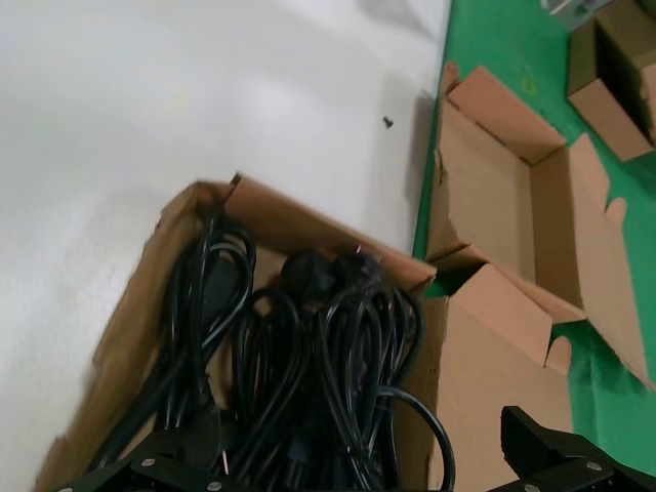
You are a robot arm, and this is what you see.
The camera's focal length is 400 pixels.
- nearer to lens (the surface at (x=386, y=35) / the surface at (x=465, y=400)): surface at (x=465, y=400)
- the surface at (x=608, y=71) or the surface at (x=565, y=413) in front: surface at (x=565, y=413)
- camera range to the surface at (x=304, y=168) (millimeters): 361
